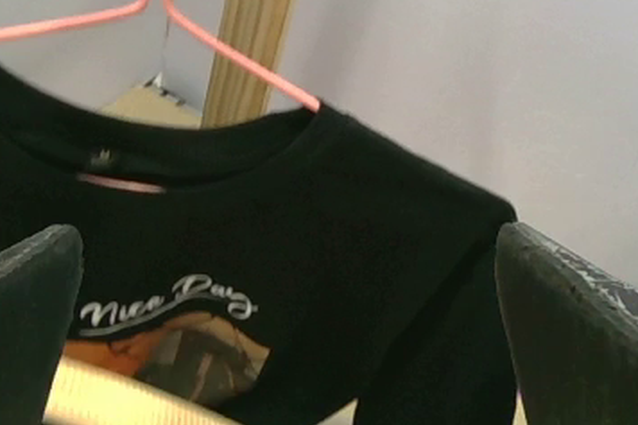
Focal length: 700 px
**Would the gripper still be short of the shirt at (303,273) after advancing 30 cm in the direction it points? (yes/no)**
no

